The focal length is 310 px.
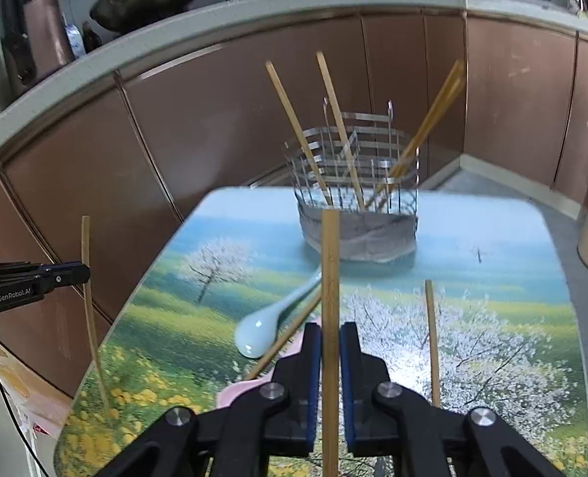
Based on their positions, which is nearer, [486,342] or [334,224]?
[334,224]

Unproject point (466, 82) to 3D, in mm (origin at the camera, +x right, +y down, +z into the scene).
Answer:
(682, -655, 983)

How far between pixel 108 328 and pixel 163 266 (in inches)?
10.97

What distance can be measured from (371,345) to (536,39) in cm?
114.2

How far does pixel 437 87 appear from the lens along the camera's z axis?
891 mm

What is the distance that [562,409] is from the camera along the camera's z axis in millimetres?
166

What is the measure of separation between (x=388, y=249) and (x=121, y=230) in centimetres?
47.7

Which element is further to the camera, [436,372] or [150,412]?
[150,412]

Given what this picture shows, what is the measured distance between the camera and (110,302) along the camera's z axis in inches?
21.94

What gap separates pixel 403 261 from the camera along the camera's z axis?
0.357 m

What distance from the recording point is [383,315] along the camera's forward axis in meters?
0.309

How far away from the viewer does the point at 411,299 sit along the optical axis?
1.031 ft

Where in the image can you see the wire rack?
(360, 194)

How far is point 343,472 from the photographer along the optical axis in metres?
0.199

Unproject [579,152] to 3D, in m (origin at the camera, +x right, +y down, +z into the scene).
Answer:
(1.017, -0.334, 0.710)

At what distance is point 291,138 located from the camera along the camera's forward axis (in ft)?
2.175

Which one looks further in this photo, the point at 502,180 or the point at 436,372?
the point at 502,180

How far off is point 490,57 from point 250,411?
1.291m
